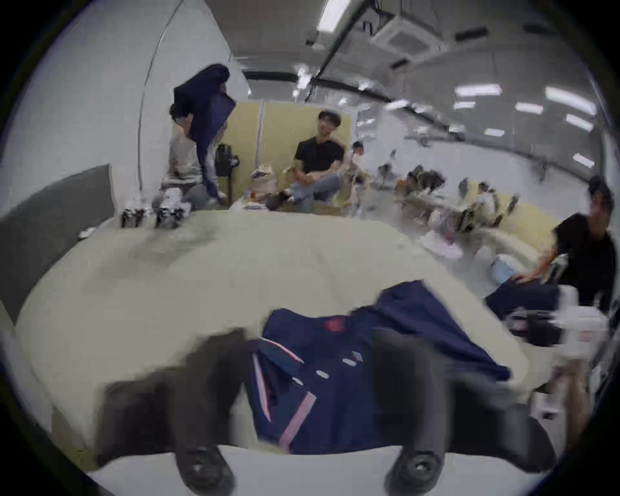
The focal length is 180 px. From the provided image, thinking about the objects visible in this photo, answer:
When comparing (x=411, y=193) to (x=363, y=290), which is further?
(x=411, y=193)

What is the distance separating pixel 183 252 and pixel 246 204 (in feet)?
3.66

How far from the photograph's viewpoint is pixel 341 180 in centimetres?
131.6

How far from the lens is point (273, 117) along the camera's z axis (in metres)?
1.58

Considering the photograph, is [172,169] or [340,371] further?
[172,169]

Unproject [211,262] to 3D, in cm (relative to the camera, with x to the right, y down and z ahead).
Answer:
(-31.9, 4.5, 54.4)

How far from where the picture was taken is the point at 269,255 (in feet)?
2.06

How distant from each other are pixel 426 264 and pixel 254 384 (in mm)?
785

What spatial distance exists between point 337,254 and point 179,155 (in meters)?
1.35

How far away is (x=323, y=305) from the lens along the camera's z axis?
0.45m

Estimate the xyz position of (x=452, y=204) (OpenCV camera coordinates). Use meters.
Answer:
(2.713, -0.846, 2.739)

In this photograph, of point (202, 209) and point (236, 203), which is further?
point (236, 203)

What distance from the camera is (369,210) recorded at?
131.73 inches

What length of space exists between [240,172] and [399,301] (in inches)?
74.89

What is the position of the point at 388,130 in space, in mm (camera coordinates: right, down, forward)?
(3369, -5056, 6335)

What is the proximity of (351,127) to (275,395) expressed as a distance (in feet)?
7.16

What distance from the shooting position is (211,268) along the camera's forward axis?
51.5 cm

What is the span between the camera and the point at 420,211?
12.271 ft

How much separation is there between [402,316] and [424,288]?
0.595 feet

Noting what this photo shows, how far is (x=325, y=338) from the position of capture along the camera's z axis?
336 mm

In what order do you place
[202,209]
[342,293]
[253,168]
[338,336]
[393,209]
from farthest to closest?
[393,209] > [253,168] > [202,209] > [342,293] > [338,336]

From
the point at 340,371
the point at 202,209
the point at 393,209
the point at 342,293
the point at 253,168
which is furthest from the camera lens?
the point at 393,209

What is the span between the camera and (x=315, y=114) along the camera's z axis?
1607 mm
